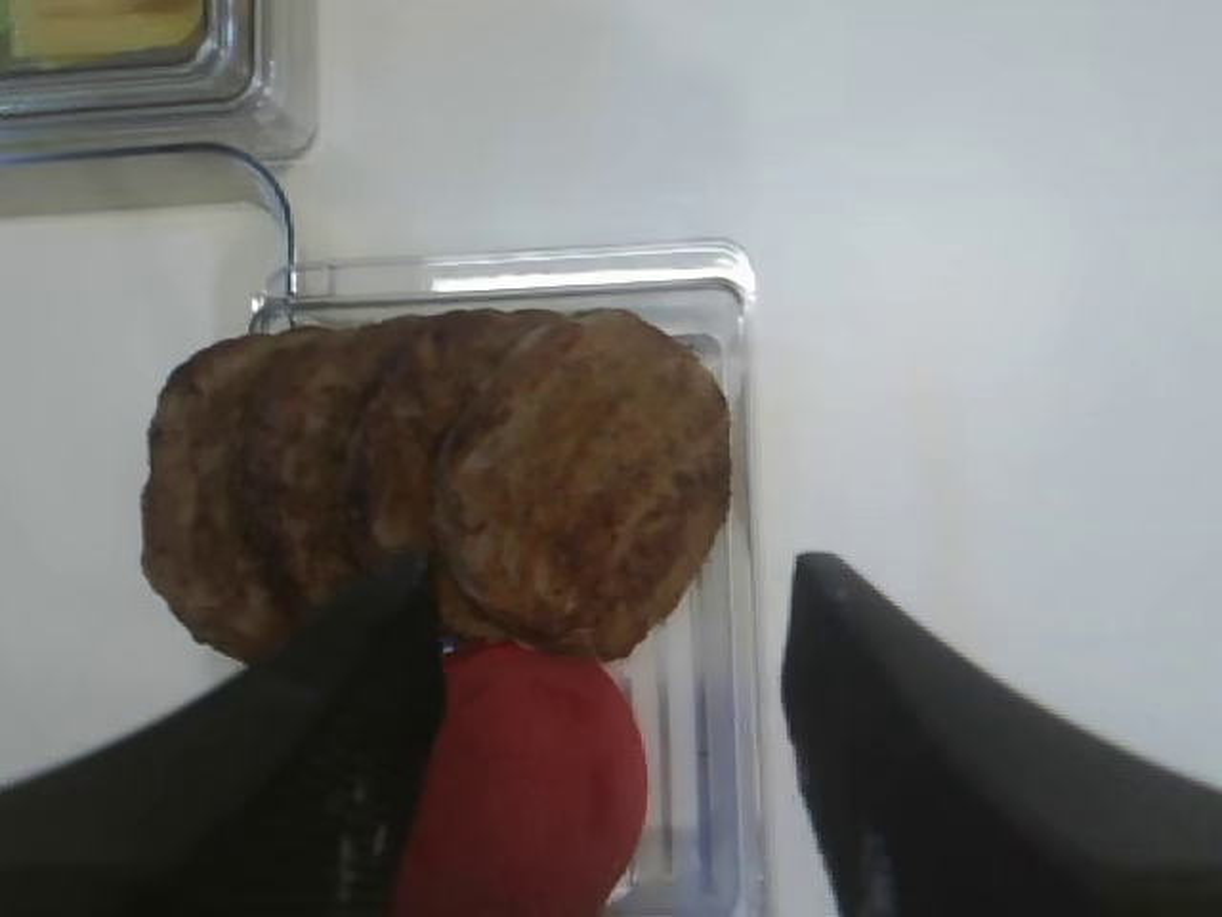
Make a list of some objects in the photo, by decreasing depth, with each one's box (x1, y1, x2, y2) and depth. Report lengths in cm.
- clear plastic tray: [0, 149, 292, 785], 30.4 cm
- clear plastic tray: [252, 243, 766, 917], 28.0 cm
- clear plastic tray: [0, 0, 317, 160], 25.9 cm
- brown sausage patty: [435, 311, 729, 659], 24.4 cm
- brown sausage patty: [346, 309, 563, 640], 22.4 cm
- brown sausage patty: [237, 319, 416, 606], 22.2 cm
- brown sausage patty: [141, 331, 323, 661], 21.7 cm

